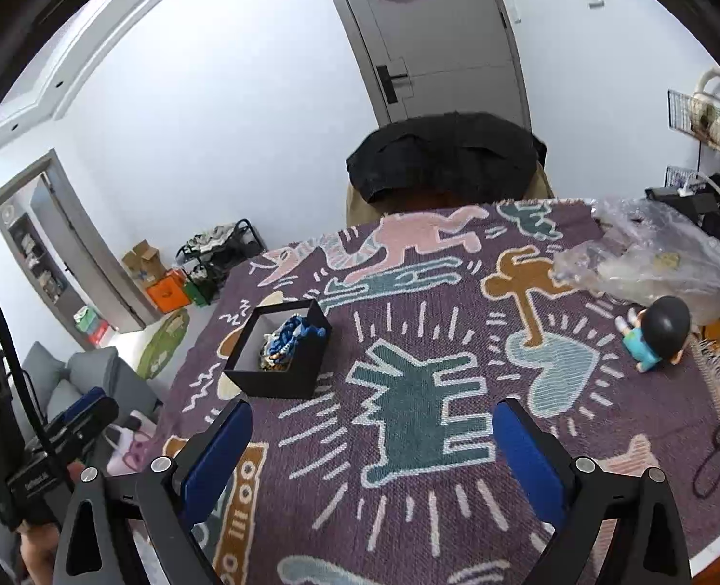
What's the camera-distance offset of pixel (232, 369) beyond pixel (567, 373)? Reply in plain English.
102 mm farther.
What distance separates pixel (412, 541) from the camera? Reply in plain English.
The camera is 181 mm from pixel (412, 541).
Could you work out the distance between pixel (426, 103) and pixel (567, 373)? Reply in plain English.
Roughly 1617 mm.
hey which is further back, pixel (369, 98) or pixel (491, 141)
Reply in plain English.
Pixel (369, 98), by depth.
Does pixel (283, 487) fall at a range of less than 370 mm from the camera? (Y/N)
Y
